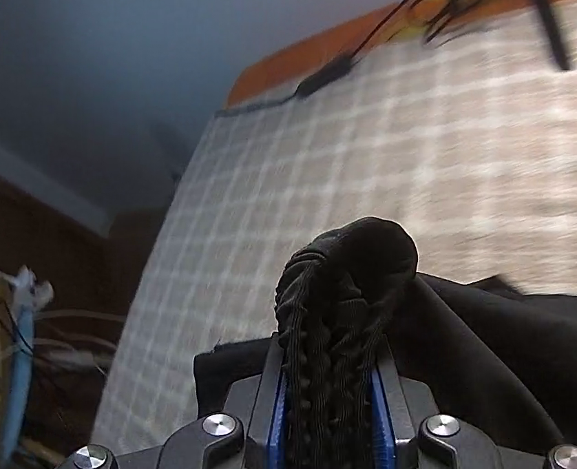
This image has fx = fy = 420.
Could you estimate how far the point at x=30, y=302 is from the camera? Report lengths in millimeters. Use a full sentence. From the viewpoint of this photo, the point at x=30, y=302 is 709 mm away.
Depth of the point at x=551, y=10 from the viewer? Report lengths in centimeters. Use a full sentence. From the viewpoint of this photo, the point at x=551, y=10 is 22.0 cm away.
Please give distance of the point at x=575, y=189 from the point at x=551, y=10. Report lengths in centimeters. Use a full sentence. The point at x=551, y=10 lies at a distance from the point at x=575, y=189 of about 13.2 cm.
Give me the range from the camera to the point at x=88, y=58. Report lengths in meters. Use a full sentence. The point at x=88, y=58 lies at roughly 0.701 m from the camera.
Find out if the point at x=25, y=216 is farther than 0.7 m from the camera Yes
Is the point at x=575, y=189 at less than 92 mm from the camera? No
